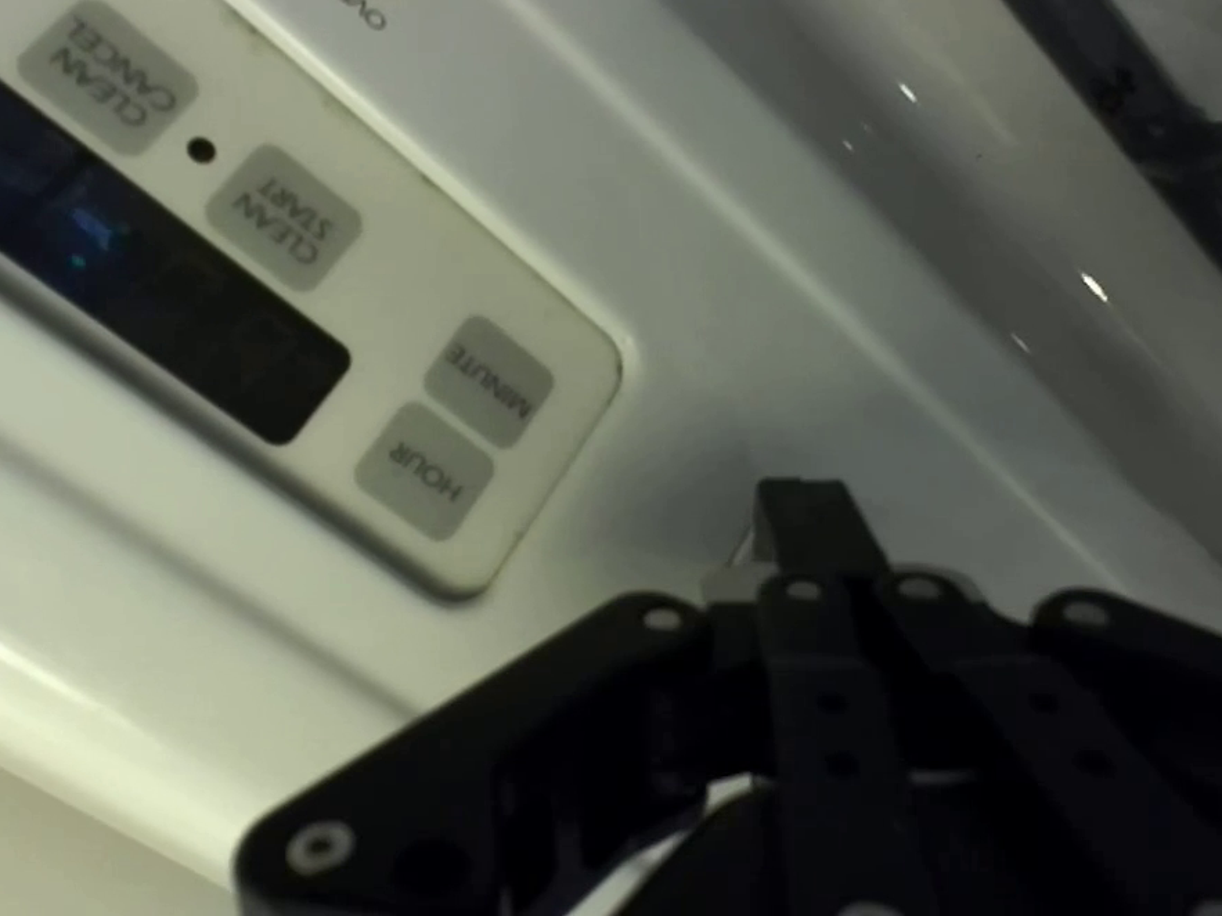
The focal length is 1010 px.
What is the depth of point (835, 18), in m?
0.287
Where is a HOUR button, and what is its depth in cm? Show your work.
Pixel: (424, 471)
Endpoints: (379, 436), (472, 506)
Apparent size = √((472 - 379)² + (506 - 436)²) = 116 px
Physical size ≈ 1.8 cm
Distance from the camera = focal length × physical size / apparent size = 1010 × 1.8 / 116 = 15.7 cm
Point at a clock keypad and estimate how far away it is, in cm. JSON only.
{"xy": [489, 382], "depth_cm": 16.5}
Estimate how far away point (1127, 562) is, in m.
0.232
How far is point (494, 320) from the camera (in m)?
0.167
